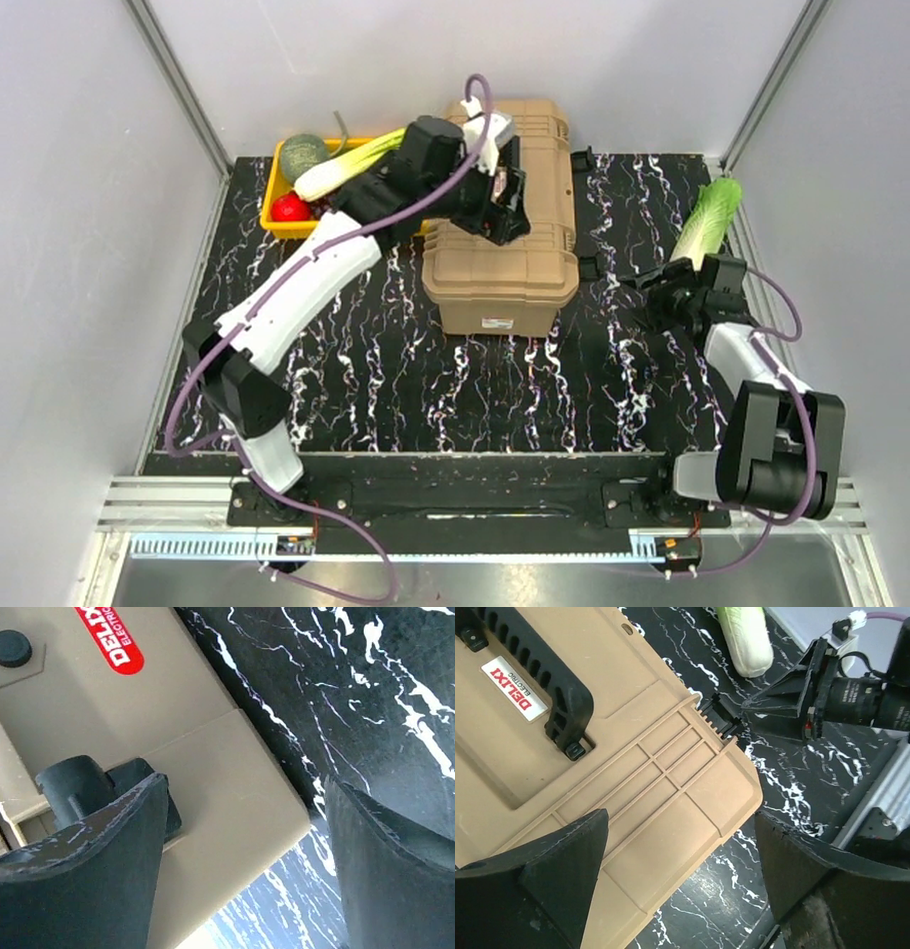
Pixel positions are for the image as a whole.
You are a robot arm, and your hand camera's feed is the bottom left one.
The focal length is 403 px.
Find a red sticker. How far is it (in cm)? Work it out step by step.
Pixel: (105, 629)
Edges: (92, 638), (121, 620)
Size in pixels = √((121 − 92)² + (638 − 620)²) = 34 px
Physical size ≈ 2.5 cm
Distance = focal length × physical size / size in pixels = 403 × 2.5 / 34 = 29.6 cm
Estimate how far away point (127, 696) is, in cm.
27.4
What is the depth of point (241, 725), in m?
0.299
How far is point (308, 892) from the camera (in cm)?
37.7
